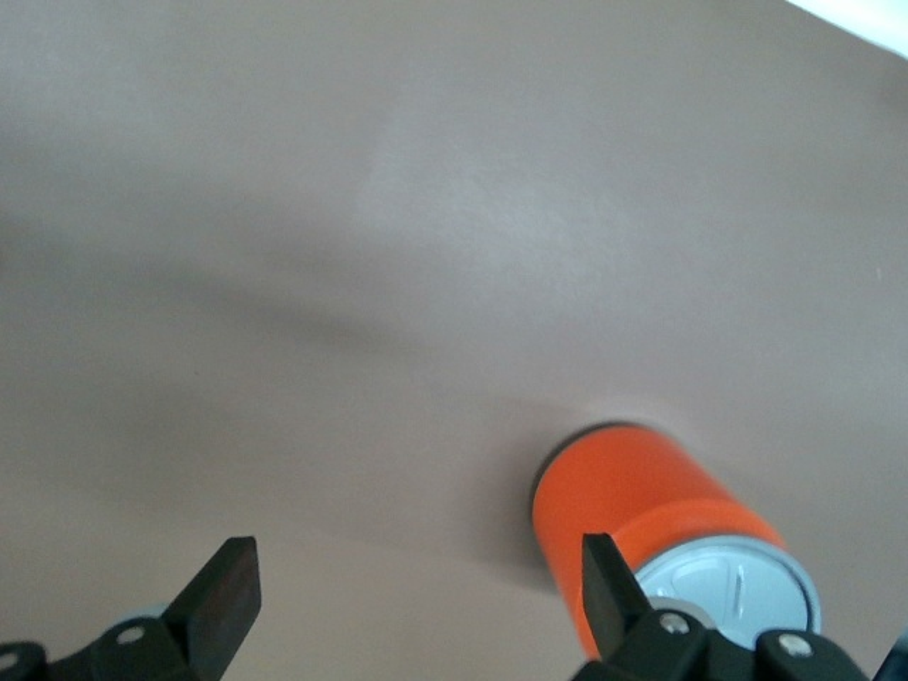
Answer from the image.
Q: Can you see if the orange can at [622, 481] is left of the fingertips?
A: no
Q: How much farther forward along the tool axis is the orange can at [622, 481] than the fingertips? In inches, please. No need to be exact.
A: 11 in
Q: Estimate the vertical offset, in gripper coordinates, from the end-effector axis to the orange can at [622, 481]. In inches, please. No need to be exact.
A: 4 in down
